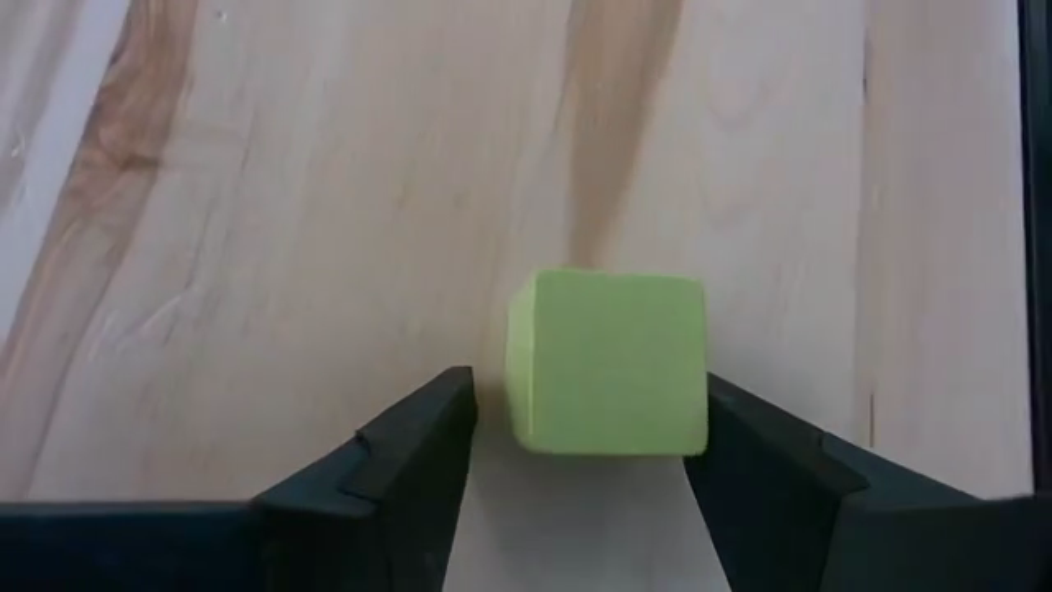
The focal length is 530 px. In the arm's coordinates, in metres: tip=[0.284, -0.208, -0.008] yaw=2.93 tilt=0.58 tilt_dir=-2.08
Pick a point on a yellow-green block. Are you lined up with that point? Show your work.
Yellow-green block: at (609, 362)
Spot straight below the gripper: (578, 393)
Error right in the picture ≈ -0.002 m
Error up in the picture ≈ 0.004 m
Picture right, in the arm's axes = (cos(yaw), sin(yaw)) = (cos(2.93), sin(2.93)) = (-0.978, 0.210)
Picture up, in the arm's axes = (-sin(yaw), cos(yaw)) = (-0.210, -0.978)
Move = error right × picture right + error up × picture up = -0.002 × (-0.978, 0.210) + 0.004 × (-0.210, -0.978) = (0.001, -0.004) m
Target = tip + move = (0.284, -0.208) + (0.001, -0.004) = (0.285, -0.212) m
Length of the move = √(0.001² + (-0.004)²) = 0.004 m
Lined up (within 0.02 m)? 0.004 < 0.02, so yes
